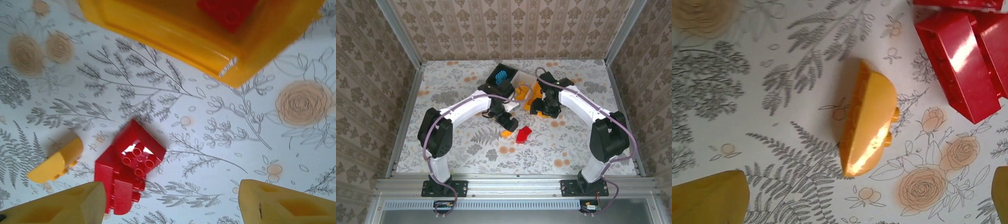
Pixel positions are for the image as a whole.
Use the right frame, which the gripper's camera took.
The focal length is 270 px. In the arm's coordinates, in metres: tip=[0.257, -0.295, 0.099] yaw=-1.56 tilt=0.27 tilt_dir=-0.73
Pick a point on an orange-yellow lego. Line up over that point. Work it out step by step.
Orange-yellow lego: pixel (866, 120)
Spot straight below the gripper: (848, 116)
Offset right in the picture ≈ 0.009 m
Offset up in the picture ≈ 0.001 m
Picture right, in the arm's axes = (cos(yaw), sin(yaw)) = (cos(-1.56), sin(-1.56)) = (0.011, -1.000)
Picture up, in the arm's axes = (-sin(yaw), cos(yaw)) = (1.000, 0.011)
Move = offset right × picture right + offset up × picture up = 0.009 × (0.011, -1.000) + 0.001 × (1.000, 0.011) = (0.001, -0.009) m
Target = tip + move = (0.257, -0.295) + (0.001, -0.009) = (0.258, -0.304) m
Distance to move = √(0.001² + (-0.009)²) = 0.009 m
Already lined up (within 0.02 m)? 0.009 < 0.02, so yes
